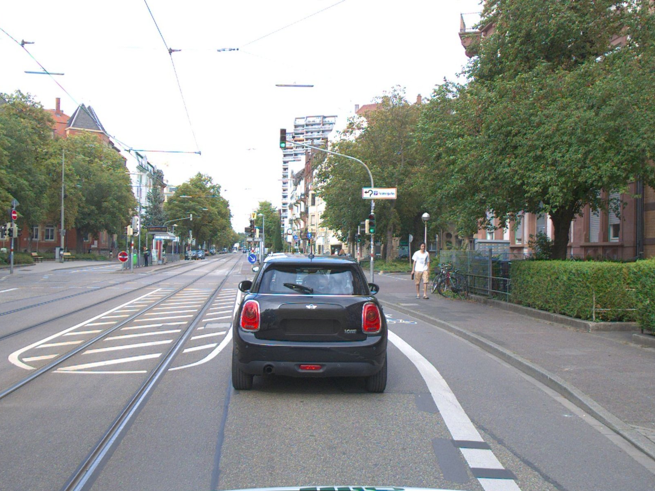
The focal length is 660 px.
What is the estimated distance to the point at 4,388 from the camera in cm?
738

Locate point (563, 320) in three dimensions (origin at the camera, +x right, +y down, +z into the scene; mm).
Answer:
(4795, 1447, 13488)

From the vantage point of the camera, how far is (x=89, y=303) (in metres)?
19.2

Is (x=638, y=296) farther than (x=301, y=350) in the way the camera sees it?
Yes

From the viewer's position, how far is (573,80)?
13.7 m

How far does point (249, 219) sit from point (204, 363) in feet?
110

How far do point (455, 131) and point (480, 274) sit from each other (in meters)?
5.34

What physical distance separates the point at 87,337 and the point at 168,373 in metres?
4.06

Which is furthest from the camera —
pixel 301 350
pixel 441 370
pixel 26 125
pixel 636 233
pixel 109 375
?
pixel 26 125

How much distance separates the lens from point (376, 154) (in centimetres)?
4981

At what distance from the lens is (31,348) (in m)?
10.2

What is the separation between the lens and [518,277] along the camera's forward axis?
16236mm

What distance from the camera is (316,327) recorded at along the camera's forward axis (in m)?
6.75

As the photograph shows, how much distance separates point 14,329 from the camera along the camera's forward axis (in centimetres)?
1264

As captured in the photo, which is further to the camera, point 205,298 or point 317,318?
point 205,298

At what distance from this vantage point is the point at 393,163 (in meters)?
52.1

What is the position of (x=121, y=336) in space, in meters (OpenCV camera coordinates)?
(-3.72, 1.57, 11.90)

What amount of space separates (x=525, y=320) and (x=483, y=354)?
14.3 ft

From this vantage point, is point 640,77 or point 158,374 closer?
point 158,374

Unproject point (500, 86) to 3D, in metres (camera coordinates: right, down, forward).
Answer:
(4.22, -3.69, 16.18)

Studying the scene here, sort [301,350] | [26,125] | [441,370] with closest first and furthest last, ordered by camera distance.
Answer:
[301,350] → [441,370] → [26,125]

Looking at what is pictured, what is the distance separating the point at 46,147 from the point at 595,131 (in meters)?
66.5

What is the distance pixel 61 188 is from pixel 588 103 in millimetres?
60613
